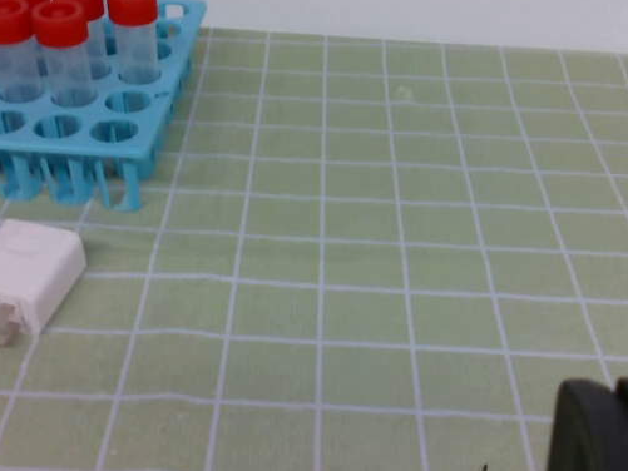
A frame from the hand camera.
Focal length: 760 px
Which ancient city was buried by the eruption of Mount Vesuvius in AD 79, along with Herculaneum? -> It was Pompeii.
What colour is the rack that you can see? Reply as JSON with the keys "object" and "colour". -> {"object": "rack", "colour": "blue"}
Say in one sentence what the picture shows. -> A mostly empty tiled surface is seen from above, with a rack of capped tubes and a small white object along its left side and a dark gripper part at the lower right.
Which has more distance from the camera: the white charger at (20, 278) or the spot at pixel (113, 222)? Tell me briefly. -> My answer is the spot at pixel (113, 222).
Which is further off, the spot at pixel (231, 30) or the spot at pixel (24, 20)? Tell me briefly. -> The farther one is the spot at pixel (231, 30).
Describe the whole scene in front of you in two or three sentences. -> I'm looking over a greenish surface marked with a grid of pale lines, most of it bare. At the upper left is a rack with round holes, some of them holding clear tubes with caps, and below it a small pale block-like object is cut off by the edge of the view. Part of a dark gripper shows in the bottom right corner.
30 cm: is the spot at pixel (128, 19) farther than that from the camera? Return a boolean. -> True
